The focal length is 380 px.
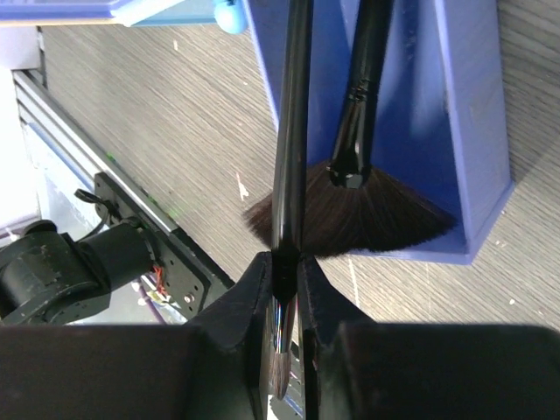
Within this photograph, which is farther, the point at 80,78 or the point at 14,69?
the point at 14,69

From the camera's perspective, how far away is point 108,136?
41.7 centimetres

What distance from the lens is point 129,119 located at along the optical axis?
1.229 feet

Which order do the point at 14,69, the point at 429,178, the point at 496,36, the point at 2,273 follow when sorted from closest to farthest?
the point at 496,36, the point at 429,178, the point at 2,273, the point at 14,69

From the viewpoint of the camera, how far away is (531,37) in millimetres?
150

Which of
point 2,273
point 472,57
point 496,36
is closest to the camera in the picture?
point 472,57

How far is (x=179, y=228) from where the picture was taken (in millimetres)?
398

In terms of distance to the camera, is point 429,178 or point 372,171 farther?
point 429,178

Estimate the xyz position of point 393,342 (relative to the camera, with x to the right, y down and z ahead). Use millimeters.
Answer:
(10, 12, 33)

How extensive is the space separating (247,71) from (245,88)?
0.039 feet

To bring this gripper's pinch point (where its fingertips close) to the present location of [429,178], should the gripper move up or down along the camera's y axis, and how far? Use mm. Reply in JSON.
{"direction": "up", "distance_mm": 37}

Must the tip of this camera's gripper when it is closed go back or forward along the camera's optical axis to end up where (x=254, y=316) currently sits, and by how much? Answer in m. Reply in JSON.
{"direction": "back", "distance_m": 0.065}

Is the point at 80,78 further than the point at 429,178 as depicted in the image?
Yes

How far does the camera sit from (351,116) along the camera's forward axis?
0.15m

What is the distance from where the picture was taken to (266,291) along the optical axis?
0.10 meters

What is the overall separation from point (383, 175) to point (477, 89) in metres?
0.05

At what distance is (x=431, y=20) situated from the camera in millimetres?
170

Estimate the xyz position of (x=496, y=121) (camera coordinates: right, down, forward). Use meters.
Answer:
(0.089, -0.036, 0.152)

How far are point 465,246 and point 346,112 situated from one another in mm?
69

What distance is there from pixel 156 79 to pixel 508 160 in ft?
0.90

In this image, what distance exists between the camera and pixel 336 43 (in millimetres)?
179

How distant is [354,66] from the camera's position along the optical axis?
0.502ft

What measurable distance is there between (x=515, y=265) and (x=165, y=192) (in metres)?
0.31

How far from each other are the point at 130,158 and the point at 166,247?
3.95 inches

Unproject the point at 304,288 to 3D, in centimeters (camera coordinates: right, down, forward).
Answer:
(0.7, 2.2, 10.7)

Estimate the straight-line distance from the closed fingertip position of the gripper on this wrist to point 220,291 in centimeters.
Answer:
24.6

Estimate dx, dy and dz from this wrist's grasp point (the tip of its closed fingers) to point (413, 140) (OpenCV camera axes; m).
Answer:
(0.068, -0.056, 0.046)
